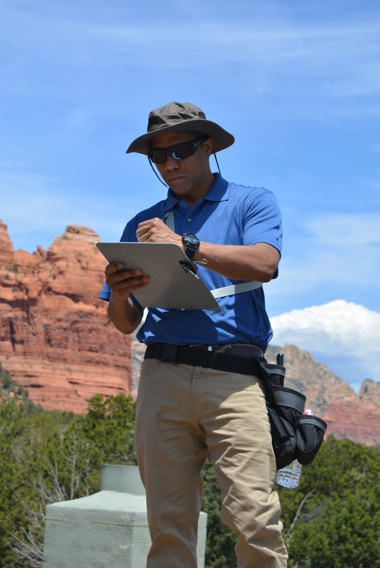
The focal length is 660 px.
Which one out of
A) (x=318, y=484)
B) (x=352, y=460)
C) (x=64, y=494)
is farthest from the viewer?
(x=352, y=460)

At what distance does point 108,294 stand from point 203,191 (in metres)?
0.71

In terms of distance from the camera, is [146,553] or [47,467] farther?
[47,467]

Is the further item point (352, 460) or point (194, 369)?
point (352, 460)

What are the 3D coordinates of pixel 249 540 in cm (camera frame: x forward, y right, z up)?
(244, 22, -94)

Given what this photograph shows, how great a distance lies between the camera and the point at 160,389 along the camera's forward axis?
282cm

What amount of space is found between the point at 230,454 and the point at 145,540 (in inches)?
113

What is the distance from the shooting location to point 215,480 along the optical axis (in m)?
19.6

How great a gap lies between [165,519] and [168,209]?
1.37m

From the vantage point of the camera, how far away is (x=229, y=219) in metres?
2.92

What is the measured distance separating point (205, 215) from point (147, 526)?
10.1ft

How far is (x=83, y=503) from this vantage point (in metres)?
5.26

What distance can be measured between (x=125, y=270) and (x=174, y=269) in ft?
0.78

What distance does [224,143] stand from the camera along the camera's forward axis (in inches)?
124

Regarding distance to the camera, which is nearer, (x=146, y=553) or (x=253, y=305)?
(x=253, y=305)

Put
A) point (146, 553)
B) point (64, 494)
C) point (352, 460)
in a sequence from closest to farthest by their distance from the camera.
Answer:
point (146, 553)
point (64, 494)
point (352, 460)

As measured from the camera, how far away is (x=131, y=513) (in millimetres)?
4996

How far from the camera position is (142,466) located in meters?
2.89

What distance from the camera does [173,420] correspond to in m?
2.76

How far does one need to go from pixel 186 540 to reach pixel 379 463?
34.9m

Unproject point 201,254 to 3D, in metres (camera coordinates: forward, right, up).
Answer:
(2.57, 0.04, 0.11)

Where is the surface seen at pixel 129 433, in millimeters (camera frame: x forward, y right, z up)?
(25047, -2288, -5631)

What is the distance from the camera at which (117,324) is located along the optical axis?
3.21 metres
